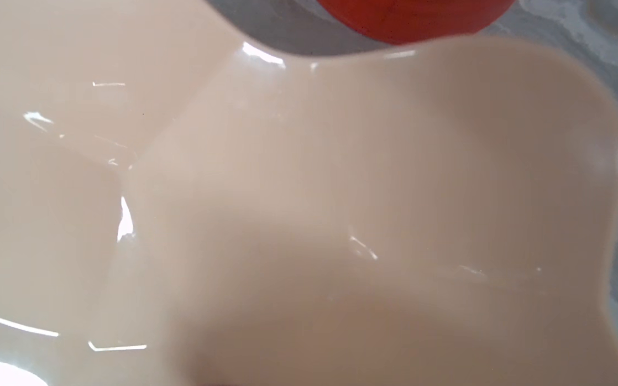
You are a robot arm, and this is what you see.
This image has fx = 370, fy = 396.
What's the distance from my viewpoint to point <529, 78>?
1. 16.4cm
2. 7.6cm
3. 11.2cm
2
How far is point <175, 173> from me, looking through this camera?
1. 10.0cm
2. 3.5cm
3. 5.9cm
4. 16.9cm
1
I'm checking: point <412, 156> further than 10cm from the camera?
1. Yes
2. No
2
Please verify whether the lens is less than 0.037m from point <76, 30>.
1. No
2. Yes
1
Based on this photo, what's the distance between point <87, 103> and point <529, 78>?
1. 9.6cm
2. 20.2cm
1
